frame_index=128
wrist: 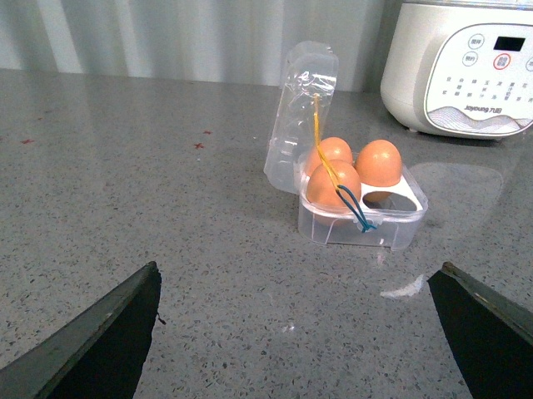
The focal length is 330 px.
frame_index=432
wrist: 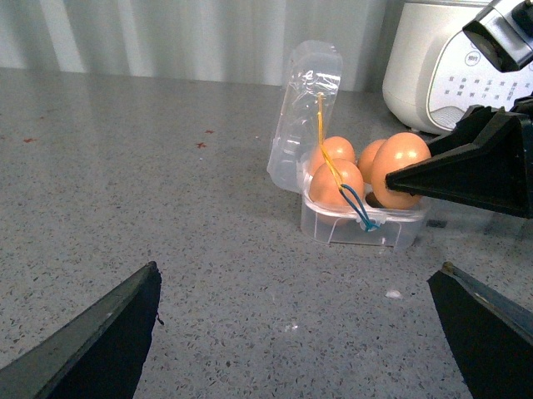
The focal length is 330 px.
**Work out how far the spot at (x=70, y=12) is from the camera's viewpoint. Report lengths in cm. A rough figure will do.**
65 centimetres

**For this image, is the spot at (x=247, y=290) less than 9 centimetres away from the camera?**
nope

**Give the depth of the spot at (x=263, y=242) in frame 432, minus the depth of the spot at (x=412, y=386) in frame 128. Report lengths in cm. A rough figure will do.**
9 centimetres

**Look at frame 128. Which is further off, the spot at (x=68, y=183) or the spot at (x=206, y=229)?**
the spot at (x=68, y=183)

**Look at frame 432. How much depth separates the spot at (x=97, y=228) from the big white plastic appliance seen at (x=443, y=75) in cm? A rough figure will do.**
15 centimetres

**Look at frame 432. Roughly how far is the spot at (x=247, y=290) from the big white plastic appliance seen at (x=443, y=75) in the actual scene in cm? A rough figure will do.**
38 centimetres

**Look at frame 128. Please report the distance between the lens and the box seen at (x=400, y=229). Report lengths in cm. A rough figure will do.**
26 centimetres

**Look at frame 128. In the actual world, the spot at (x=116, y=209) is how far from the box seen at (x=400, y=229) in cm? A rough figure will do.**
24 centimetres

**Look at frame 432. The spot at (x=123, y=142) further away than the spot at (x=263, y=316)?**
yep

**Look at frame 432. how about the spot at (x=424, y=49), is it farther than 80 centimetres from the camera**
nope

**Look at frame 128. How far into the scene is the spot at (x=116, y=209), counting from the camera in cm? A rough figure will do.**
29 centimetres

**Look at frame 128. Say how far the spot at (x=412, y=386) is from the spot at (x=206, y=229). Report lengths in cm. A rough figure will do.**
18 centimetres

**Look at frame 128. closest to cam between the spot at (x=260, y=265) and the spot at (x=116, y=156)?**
the spot at (x=260, y=265)

